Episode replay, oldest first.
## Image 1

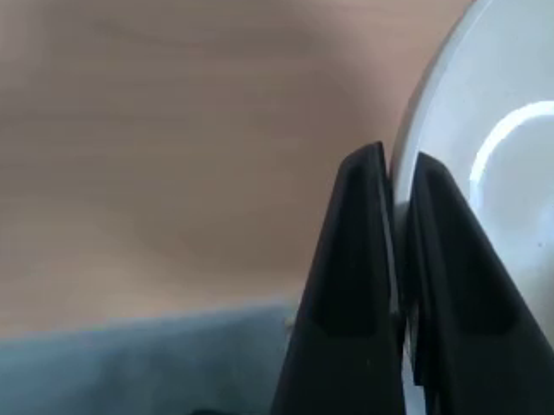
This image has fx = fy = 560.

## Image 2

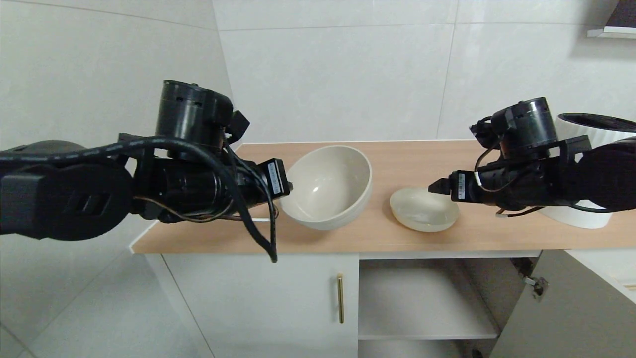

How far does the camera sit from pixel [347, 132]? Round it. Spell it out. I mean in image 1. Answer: Twenty-three centimetres
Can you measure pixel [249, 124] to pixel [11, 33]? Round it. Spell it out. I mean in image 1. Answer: Nine centimetres
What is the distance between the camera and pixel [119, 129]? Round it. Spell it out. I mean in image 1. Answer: Twenty centimetres
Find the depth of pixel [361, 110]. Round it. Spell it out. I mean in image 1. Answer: Twenty-three centimetres
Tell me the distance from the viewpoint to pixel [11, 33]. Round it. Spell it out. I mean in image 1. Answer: Twenty centimetres
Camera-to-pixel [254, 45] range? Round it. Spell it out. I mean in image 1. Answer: Twenty-three centimetres
